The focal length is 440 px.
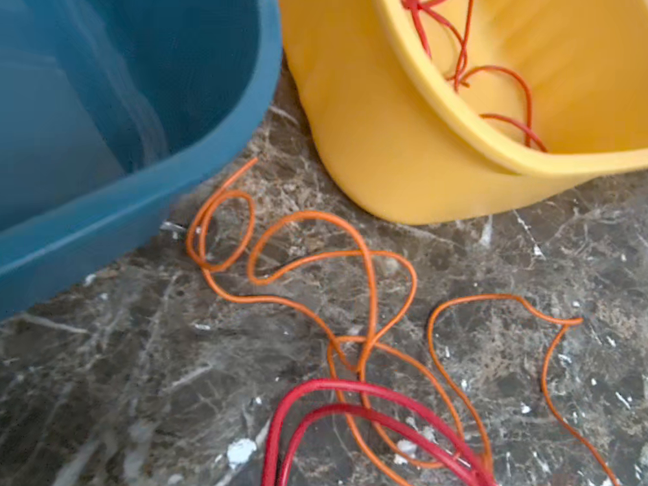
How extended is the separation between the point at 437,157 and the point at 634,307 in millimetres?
192

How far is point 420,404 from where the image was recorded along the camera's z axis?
0.166m

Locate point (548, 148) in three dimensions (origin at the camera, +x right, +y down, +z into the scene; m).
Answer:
(0.112, -0.044, 0.251)

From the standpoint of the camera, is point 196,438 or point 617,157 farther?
point 617,157

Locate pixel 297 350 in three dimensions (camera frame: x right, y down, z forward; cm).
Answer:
(-1.0, 3.6, 15.0)

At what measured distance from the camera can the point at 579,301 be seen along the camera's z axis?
0.796ft

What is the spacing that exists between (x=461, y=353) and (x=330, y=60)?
11.9cm

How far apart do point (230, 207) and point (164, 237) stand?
2.7cm

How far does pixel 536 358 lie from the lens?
21.1cm

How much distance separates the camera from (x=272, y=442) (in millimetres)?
118

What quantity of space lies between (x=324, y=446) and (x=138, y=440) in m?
0.061

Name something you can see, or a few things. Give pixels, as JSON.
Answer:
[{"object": "red cable", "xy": [341, 383]}]

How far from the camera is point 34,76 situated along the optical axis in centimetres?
13.2

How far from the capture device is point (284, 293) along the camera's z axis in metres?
0.155

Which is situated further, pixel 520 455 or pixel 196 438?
pixel 520 455

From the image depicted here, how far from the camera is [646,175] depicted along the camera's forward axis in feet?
1.079

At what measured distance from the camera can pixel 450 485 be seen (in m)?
0.162

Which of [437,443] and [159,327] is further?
[437,443]
